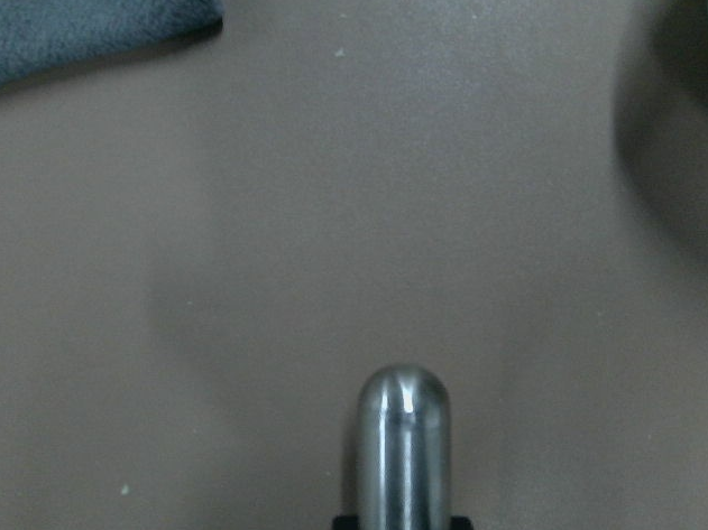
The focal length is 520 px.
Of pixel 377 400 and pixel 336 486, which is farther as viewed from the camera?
pixel 336 486

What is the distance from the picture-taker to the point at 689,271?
171 mm

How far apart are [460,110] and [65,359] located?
0.17 m

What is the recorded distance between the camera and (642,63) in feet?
0.56

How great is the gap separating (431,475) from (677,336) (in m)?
0.10

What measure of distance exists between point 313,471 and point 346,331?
5.0 cm

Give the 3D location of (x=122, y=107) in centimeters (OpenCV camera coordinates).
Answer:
(-8.2, -5.6, 18.3)

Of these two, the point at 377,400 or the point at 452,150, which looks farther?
the point at 452,150

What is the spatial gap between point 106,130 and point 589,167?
16.7 centimetres

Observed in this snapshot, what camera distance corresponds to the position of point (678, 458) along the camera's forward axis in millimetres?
172

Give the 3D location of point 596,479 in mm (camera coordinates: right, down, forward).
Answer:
(81, 72, 174)

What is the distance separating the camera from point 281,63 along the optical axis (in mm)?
179

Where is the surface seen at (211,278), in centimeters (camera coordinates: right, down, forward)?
(-5.0, 0.5, 18.3)

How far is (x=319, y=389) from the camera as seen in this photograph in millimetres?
181

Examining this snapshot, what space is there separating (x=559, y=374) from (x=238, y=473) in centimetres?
11.6

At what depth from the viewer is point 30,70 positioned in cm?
17.8

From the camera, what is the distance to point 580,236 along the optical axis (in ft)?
0.57

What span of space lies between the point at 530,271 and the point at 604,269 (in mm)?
24

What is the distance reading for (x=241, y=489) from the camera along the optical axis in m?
0.18

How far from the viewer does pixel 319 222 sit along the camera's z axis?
0.588 feet
